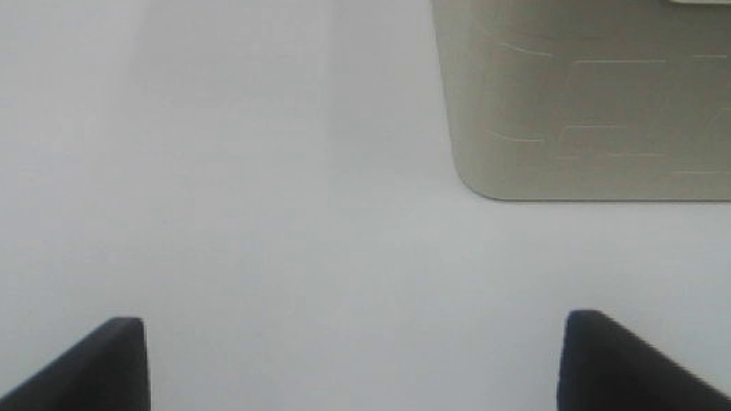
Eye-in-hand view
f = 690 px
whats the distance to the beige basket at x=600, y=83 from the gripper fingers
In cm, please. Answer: 28.2
